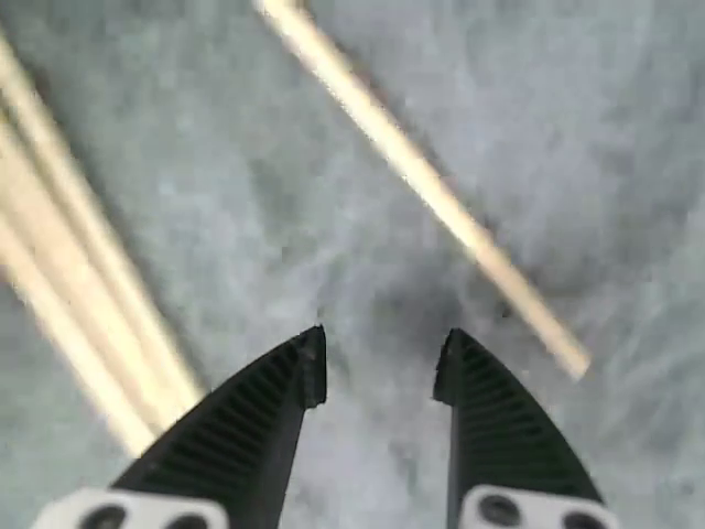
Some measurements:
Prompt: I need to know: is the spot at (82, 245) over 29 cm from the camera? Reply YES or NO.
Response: NO.

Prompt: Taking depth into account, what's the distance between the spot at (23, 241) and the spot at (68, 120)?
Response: Best guess: 4 cm.

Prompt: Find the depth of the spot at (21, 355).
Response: 15 cm, roughly.

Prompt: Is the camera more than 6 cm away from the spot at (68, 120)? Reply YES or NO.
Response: YES.

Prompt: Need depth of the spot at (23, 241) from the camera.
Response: 13 cm.

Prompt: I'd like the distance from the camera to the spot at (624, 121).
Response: 12 cm from the camera.

